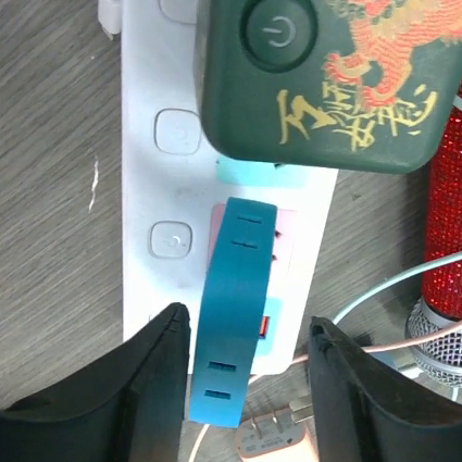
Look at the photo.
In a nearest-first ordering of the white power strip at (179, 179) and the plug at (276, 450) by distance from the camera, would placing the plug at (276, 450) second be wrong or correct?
correct
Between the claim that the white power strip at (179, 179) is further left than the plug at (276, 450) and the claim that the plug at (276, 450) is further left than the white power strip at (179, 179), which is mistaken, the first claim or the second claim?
the second claim
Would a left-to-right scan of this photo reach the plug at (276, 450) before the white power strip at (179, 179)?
no
